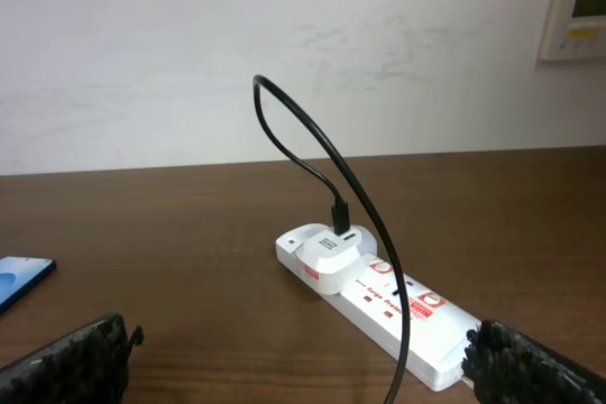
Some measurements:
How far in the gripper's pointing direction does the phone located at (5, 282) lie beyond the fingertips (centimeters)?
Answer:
23.6
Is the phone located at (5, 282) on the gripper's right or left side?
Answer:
left
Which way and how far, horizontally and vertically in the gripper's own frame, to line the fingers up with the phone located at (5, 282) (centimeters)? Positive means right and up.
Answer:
(-31.6, -16.4)
